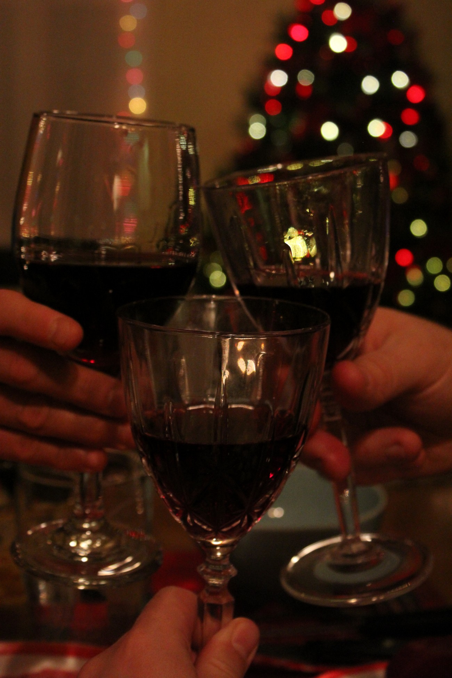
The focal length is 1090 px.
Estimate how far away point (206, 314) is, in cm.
41.9
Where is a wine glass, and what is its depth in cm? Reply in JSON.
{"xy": [91, 271], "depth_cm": 43.8}
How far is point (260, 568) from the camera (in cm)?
50.2
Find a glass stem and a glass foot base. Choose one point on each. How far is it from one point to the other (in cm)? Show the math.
Glass stem: pixel (349, 483), depth ≈ 49.4 cm
Glass foot base: pixel (87, 567), depth ≈ 46.5 cm
Difference across the image ≈ 12.0 cm
Depth difference = 49.4 - 46.5 = 2.9 cm
Total distance = sqrt(difference across the image^2 + depth difference^2) = sqrt(12.0^2 + 2.9^2) = 12.3 cm
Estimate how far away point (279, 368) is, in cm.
36.7
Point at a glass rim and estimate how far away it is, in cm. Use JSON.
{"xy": [220, 333], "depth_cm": 35.5}
